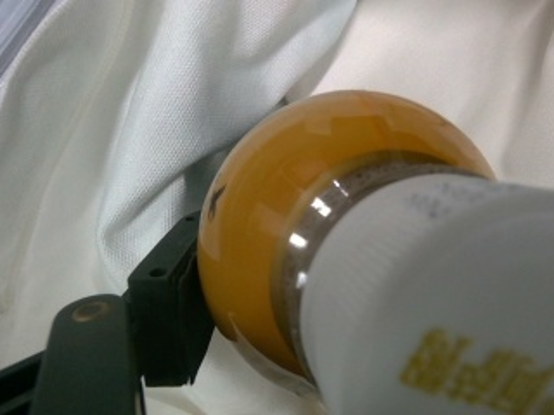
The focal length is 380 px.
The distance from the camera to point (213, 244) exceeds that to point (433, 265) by 41mm.
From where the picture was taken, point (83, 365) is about 65mm away.
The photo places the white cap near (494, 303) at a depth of 43mm.
